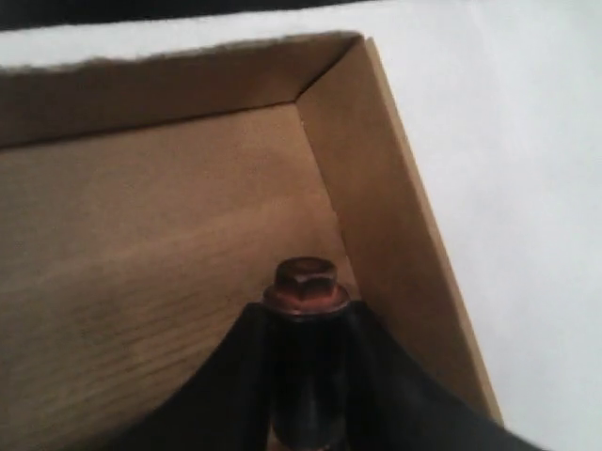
### hey which is further back, the copper bolt seen at (306, 285) or the spot at (197, 195)
Answer in JSON.
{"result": "spot at (197, 195)"}

### How do the spot at (541, 278) and the spot at (397, 375) compare, which is closer to the camera? Answer in JSON.
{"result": "spot at (397, 375)"}

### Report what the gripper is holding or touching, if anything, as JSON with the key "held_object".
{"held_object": "bolt"}

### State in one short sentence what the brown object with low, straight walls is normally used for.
It is normally used for holding, storing or shipping things.

### If I'm looking through this camera, how far away is the spot at (239, 152)? I need it in cm. Answer in JSON.
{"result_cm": 18.8}

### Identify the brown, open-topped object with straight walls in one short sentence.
It is a cardboard box.

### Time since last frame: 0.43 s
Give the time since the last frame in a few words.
0.43 s

### How far is the copper bolt seen at (306, 285) to the spot at (484, 287)? I need it in cm. Answer in JSON.
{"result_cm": 16.7}

